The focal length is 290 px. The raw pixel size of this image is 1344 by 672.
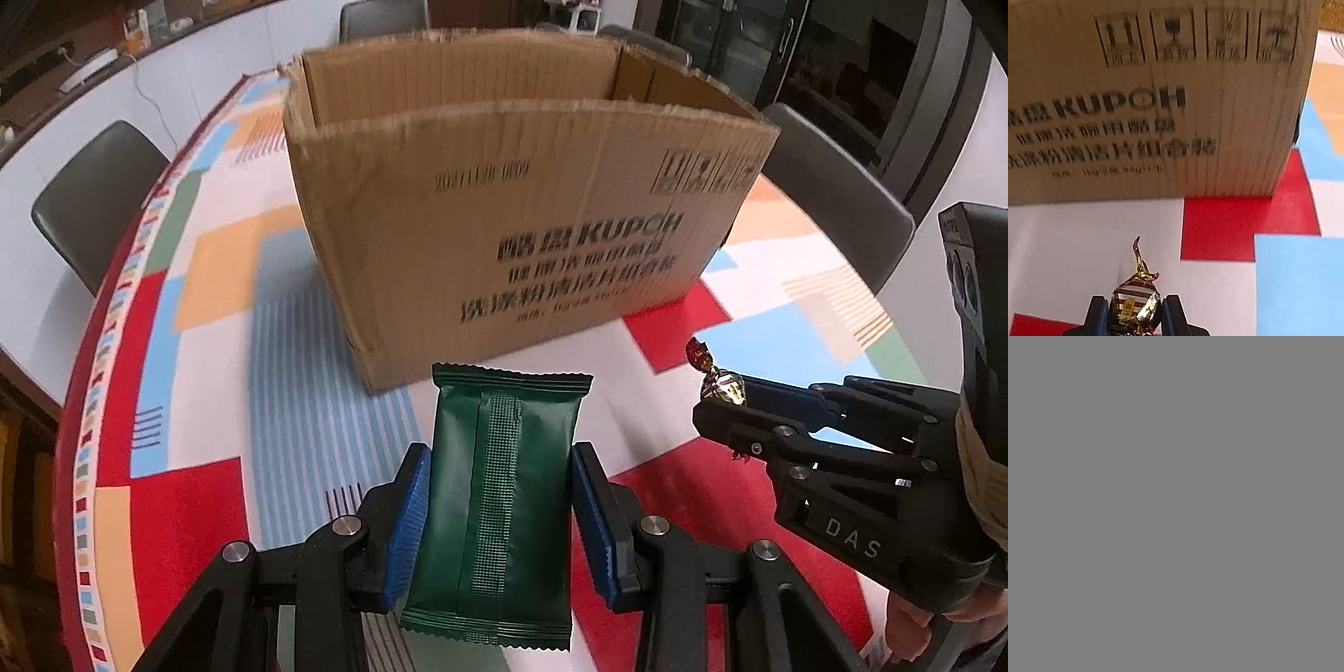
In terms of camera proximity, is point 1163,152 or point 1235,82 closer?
point 1235,82

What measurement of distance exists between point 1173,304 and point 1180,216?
0.316 ft

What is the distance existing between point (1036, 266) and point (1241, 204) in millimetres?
147

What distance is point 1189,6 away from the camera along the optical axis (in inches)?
3.96

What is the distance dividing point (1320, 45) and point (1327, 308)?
399 mm

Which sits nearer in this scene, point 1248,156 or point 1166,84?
point 1166,84

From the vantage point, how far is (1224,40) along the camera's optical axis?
0.112 m

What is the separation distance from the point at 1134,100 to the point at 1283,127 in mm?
77

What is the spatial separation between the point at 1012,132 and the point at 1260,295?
0.171m

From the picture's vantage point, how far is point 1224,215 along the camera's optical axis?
192mm

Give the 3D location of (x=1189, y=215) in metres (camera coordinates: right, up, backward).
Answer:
(0.009, -0.032, -0.193)

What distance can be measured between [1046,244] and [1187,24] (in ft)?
0.537

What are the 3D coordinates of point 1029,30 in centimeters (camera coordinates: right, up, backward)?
(-5.8, 6.2, -10.2)

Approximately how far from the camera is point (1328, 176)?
0.699 ft

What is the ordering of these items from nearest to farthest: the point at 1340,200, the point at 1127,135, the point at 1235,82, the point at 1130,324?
1. the point at 1130,324
2. the point at 1235,82
3. the point at 1127,135
4. the point at 1340,200

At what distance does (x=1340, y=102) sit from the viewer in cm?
28.4

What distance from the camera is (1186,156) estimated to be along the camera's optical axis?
167 millimetres

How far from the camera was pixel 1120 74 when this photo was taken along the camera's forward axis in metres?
0.124

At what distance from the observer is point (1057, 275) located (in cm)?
16.6

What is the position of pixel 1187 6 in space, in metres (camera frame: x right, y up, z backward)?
(0.006, 0.063, -0.100)

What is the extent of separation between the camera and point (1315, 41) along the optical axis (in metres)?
0.111

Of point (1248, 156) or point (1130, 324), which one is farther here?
point (1248, 156)

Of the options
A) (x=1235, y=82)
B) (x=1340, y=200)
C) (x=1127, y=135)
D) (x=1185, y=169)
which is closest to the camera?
(x=1235, y=82)
